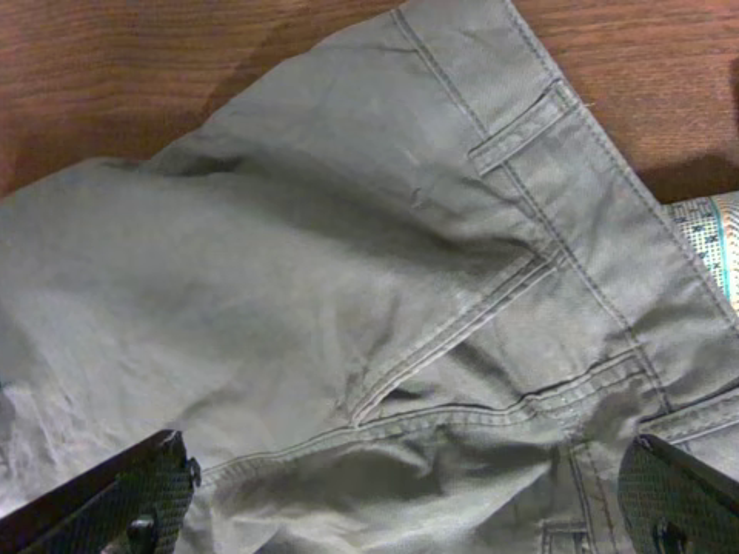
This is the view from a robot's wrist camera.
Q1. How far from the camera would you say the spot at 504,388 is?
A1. 22.2 centimeters

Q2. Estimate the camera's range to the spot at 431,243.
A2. 22.7 centimeters

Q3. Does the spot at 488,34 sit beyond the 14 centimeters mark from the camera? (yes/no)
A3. yes

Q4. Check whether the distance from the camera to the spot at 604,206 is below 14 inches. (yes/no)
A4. yes

